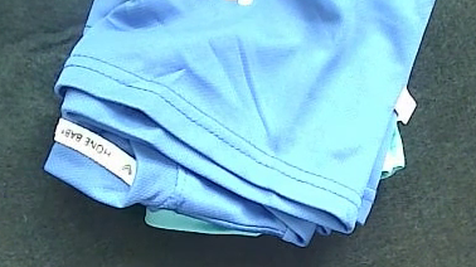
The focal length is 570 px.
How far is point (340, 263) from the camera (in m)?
0.335
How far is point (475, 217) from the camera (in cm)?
36.3
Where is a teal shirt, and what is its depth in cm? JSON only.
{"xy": [187, 222], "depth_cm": 28.6}
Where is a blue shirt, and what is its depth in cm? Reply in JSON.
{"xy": [271, 54], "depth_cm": 27.9}
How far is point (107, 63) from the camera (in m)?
0.253
